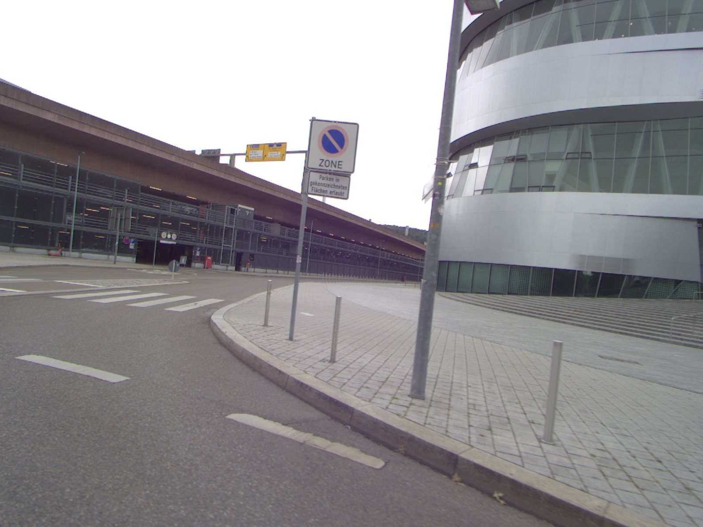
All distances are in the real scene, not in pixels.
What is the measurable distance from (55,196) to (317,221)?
48.2 metres

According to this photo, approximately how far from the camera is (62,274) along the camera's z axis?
19406mm

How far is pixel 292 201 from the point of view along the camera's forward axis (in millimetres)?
63171

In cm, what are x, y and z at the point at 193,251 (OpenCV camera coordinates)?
(-1702, -124, 4576)

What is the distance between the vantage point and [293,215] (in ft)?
232

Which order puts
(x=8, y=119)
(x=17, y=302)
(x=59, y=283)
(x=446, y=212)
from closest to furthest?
(x=446, y=212), (x=17, y=302), (x=59, y=283), (x=8, y=119)

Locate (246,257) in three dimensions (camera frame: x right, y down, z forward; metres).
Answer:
(-13.12, -0.69, 53.36)

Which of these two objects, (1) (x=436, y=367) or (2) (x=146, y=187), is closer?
(1) (x=436, y=367)

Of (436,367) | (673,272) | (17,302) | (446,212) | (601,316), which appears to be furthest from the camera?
(673,272)

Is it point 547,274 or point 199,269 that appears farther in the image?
point 547,274

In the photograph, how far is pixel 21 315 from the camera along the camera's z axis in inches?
305

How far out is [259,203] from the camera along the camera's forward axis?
6268 centimetres

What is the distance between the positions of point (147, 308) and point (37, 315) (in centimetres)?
284

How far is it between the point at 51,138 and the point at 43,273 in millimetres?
25273

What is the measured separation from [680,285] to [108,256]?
176 feet

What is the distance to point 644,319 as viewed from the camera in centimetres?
2652

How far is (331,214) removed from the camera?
7408 cm

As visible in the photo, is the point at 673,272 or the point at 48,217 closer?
the point at 48,217

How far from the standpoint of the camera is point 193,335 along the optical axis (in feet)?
25.8

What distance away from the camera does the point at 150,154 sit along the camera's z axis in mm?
41411

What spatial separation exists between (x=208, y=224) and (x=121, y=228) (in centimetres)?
1781

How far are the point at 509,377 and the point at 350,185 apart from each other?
3.92m

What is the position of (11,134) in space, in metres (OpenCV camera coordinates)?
(-27.90, -10.16, 34.24)
